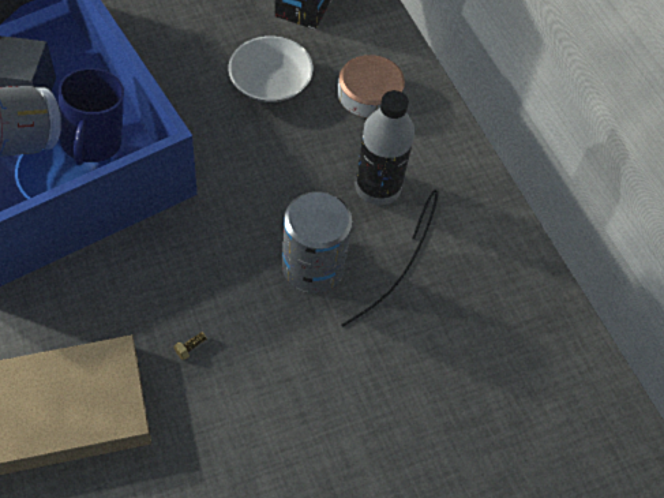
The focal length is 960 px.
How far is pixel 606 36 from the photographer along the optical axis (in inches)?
44.18

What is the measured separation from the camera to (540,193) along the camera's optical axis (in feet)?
4.523

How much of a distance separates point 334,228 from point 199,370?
219 mm

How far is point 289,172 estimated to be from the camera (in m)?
1.215

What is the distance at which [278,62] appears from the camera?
130.1cm

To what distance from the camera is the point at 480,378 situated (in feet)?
3.570

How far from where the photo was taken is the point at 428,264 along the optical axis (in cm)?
116.0

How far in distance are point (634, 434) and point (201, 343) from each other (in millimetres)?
480

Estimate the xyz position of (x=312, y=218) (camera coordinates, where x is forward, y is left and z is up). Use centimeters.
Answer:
(105.0, 2.1, 3.3)

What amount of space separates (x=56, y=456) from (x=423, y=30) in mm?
929

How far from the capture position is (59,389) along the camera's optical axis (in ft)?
3.304

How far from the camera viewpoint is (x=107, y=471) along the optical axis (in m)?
1.000

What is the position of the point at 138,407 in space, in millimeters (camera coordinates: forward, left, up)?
(1004, 205, -168)
